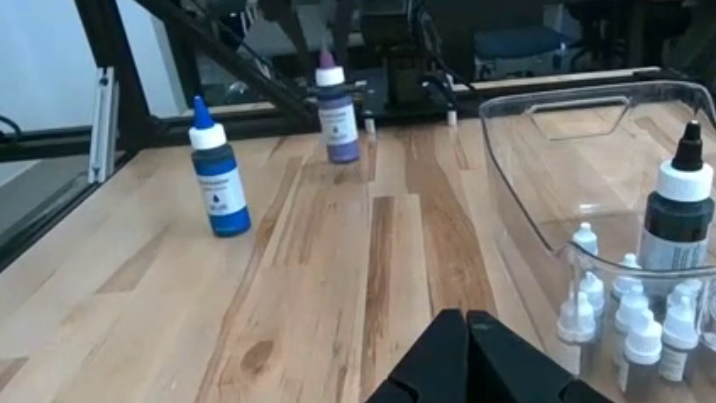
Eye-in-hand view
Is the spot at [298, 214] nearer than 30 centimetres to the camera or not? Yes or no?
no
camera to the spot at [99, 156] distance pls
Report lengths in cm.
69 centimetres
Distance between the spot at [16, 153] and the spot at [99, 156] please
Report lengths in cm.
17 centimetres
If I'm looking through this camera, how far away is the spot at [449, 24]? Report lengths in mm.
1121 millimetres
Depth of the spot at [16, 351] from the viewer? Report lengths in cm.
39 centimetres
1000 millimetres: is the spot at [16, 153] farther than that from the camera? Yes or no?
no
